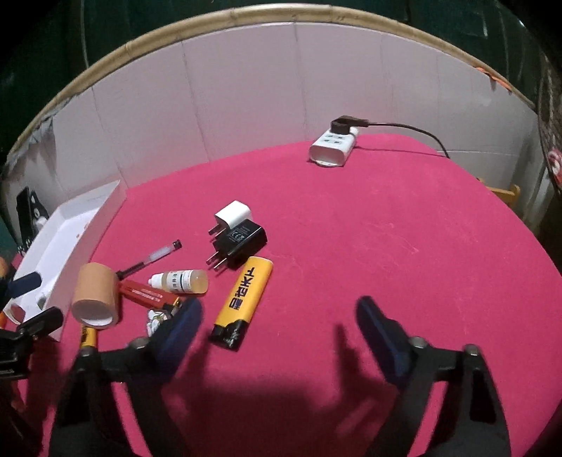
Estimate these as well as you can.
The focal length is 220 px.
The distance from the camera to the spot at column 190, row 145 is 14.1 inches.
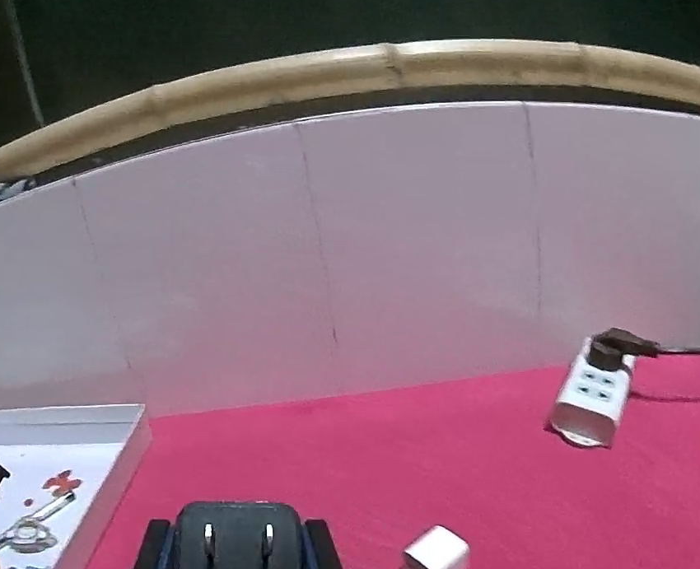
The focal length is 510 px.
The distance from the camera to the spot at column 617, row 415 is 13.7 inches.
